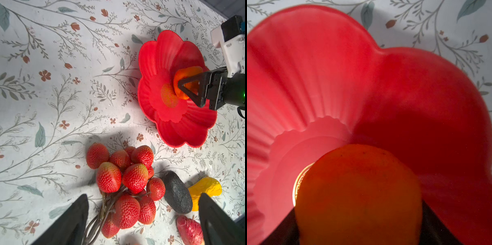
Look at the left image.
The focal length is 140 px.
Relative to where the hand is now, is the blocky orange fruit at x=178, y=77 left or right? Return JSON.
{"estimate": "right"}

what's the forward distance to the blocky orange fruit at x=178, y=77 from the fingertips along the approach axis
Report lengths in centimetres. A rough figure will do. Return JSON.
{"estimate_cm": 28}

